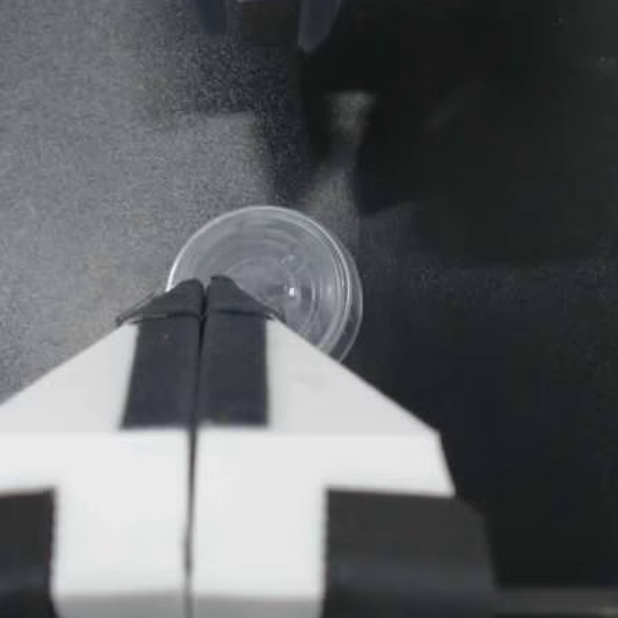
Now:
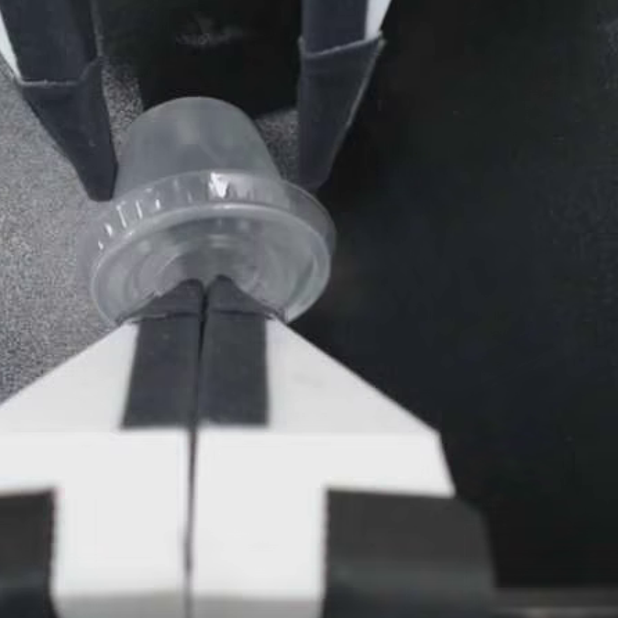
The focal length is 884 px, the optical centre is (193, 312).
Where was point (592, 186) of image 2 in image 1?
[561, 305]
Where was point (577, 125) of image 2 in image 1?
[552, 258]
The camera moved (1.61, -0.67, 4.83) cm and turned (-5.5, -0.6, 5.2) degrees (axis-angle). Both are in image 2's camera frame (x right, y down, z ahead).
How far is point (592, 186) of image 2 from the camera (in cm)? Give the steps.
Same point in image 1: (561, 305)
Lens distortion: small
Without the rotation = (561, 305) rotated by (5.5, 0.6, -5.2) degrees = (569, 185)
Disparity in x = 569 - 592 = -23 px
Pixels from centre = 569 - 193 = 376 px
Depth = (focal length · move right - pixels from centre · move ahead) / disparity = (884 · 1.61 - 376 · 4.83) / (-23) = (1423.24 - 1816.08) / (-23) = -392.84 / (-23) = 17.1 cm
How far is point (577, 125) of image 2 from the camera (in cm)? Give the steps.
Same point in image 1: (552, 258)
Lens distortion: small
Without the rotation = (552, 258) rotated by (5.5, 0.6, -5.2) degrees = (557, 138)
Disparity in x = 557 - 577 = -20 px
Pixels from centre = 557 - 193 = 364 px
Depth = (focal length · move right - pixels from centre · move ahead) / disparity = (884 · 1.61 - 364 · 4.83) / (-20) = (1423.24 - 1758.12) / (-20) = -334.88 / (-20) = 16.7 cm
